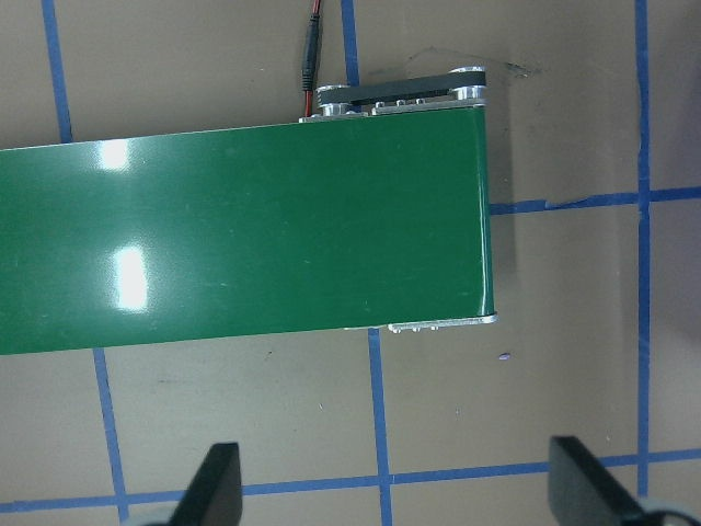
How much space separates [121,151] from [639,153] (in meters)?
0.409

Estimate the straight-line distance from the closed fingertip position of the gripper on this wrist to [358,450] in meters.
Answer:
0.325

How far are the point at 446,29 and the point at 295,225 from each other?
0.206 metres

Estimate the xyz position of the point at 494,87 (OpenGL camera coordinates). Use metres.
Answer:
(0.113, 0.142, -0.417)

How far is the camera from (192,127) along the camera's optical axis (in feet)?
1.381

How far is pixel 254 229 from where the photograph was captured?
1.185 feet

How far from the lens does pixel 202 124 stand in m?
0.421

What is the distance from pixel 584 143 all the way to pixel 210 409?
399 millimetres

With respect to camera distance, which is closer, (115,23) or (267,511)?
(115,23)

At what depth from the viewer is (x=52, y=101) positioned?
418mm

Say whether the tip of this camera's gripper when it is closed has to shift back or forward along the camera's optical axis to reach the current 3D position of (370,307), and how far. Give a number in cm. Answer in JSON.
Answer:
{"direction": "forward", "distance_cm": 20.8}

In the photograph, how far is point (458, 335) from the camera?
448mm

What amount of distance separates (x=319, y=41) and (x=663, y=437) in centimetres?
46.5

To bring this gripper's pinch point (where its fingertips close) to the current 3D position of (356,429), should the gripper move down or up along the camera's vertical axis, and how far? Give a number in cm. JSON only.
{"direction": "down", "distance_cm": 9.4}

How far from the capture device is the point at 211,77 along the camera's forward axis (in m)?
0.415

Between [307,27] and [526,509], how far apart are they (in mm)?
469

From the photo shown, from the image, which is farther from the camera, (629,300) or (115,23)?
(629,300)

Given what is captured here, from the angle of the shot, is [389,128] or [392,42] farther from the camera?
[392,42]

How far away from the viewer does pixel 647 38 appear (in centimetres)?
41.1

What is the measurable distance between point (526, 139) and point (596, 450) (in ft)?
0.951

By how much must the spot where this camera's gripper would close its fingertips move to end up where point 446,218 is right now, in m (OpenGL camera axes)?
(0.053, 0.089, -0.202)

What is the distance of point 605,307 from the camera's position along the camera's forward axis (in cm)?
44.4

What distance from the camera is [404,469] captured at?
0.466 meters

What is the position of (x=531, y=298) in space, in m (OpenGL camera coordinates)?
(0.153, -0.034, -0.443)

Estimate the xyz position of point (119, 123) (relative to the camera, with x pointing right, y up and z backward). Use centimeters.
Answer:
(-19.7, 11.3, -42.0)

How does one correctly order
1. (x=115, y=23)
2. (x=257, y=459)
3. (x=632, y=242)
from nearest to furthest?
(x=115, y=23) < (x=632, y=242) < (x=257, y=459)

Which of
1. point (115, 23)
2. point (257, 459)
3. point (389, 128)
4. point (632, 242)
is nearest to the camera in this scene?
point (389, 128)
